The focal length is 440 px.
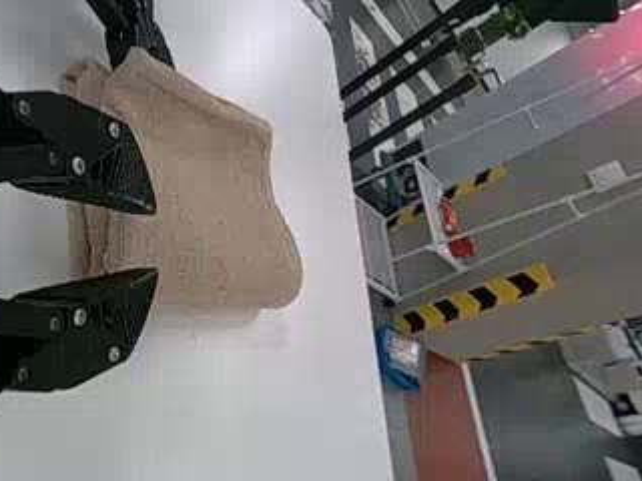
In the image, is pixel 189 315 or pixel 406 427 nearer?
pixel 189 315

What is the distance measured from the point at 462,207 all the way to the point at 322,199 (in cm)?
196.2

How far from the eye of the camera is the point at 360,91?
348.9cm

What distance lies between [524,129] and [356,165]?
96.4 centimetres

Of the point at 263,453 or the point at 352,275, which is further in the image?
the point at 352,275

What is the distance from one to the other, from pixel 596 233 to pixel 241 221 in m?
1.93

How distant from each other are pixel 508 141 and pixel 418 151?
56.0 centimetres

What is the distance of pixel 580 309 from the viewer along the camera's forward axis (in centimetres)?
220.1

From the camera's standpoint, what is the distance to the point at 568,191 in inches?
79.39

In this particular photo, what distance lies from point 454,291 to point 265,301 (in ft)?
6.42

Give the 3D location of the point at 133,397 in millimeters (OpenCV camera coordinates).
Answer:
(-116, 97, 263)

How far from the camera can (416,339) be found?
2.17 meters

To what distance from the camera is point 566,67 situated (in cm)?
228.8

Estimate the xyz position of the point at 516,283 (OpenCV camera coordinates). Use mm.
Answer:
(893, 198, 2021)

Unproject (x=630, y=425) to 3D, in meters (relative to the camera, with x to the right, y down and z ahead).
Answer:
(5.015, 3.011, 7.196)

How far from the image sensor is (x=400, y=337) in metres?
2.13

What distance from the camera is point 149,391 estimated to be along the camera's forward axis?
0.893 ft

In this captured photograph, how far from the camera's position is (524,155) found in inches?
88.39

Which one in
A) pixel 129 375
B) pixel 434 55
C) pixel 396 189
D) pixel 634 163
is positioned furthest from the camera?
pixel 396 189

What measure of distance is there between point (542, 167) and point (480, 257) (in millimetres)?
535

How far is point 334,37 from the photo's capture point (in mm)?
3522

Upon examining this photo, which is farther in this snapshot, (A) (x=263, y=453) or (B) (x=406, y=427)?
(B) (x=406, y=427)

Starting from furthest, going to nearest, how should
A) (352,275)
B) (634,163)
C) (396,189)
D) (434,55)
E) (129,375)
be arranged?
(396,189) → (434,55) → (634,163) → (352,275) → (129,375)
